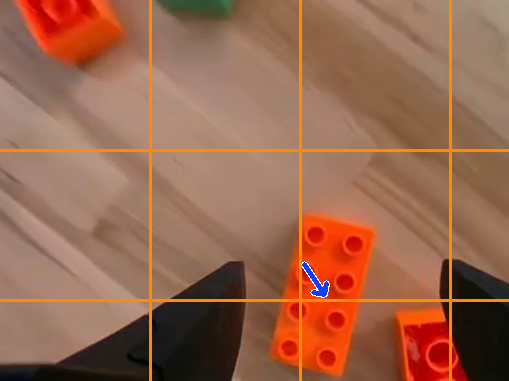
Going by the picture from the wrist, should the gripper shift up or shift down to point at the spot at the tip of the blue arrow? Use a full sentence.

To face the spot at the tip of the blue arrow head-on, the arm should shift in its camera frame down.

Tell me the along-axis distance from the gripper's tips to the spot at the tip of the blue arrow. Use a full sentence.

Measured along the approach axis, the fingertips are short of the spot at the tip of the blue arrow by 5.5 cm.

